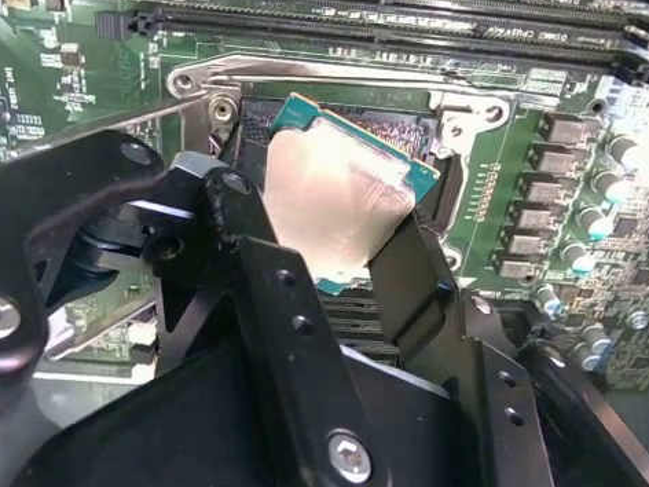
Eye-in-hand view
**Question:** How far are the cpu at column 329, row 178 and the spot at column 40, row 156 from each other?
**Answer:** 71 millimetres.

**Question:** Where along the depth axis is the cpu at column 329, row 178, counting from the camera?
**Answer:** 138 millimetres.

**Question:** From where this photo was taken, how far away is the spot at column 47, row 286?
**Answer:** 85 millimetres.

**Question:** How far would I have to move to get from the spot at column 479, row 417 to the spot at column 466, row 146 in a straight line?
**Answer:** 103 millimetres.

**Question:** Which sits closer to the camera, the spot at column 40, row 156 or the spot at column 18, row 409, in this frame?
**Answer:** The spot at column 18, row 409.

